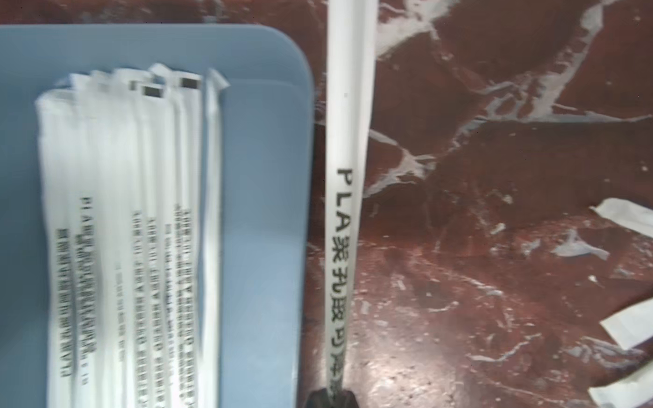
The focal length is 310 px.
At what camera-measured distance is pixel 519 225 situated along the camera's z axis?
0.541ft

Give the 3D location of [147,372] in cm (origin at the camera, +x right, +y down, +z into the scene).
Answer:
(-11.3, 10.0, 19.2)

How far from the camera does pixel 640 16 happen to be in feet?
0.517

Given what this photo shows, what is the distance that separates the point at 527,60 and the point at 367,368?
0.580ft

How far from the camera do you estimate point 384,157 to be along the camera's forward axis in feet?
0.576

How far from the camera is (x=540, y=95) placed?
0.538ft

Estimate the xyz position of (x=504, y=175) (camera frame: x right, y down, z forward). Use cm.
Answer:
(9.4, -1.4, 16.6)

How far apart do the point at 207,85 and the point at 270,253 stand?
0.318 ft

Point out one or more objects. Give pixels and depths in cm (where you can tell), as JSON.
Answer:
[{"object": "straw", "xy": [348, 145]}, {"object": "storage box", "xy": [260, 252], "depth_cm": 18.4}]

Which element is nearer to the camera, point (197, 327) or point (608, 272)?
point (608, 272)

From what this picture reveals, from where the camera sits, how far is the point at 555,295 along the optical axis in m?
0.162

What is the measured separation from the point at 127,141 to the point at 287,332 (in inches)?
5.61

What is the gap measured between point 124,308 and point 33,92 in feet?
0.445

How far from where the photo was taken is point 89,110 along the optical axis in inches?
7.65

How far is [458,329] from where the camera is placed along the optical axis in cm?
16.9

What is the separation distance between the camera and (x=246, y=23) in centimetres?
18.8

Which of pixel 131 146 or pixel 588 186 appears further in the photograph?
pixel 131 146
